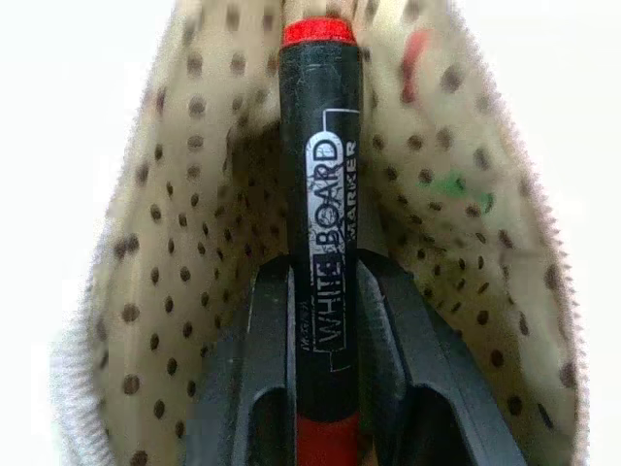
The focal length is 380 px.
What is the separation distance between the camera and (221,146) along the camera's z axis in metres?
0.094

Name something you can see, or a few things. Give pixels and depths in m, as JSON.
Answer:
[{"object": "slim black marker", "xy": [320, 292], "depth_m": 0.086}]

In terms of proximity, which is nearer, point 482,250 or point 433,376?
point 433,376

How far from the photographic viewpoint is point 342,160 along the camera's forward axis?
8.1cm

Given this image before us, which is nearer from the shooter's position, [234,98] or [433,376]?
[433,376]

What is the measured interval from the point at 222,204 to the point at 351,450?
73 millimetres

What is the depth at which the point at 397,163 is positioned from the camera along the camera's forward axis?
0.097 meters

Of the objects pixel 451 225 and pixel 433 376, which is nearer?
pixel 433 376

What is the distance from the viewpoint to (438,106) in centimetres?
7.8

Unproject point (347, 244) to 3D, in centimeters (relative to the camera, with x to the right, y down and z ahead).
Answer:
(0.9, 0.3, 8.5)

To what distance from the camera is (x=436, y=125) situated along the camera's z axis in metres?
0.081

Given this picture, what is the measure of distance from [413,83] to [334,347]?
6.1 centimetres

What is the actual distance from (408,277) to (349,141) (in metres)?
0.031

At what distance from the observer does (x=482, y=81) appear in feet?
0.219

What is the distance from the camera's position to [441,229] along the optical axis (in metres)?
0.101

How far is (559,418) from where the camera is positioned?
6.5cm

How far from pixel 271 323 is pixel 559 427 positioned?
0.173 feet

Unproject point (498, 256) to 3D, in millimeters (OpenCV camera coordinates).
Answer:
(41, 5, 81)
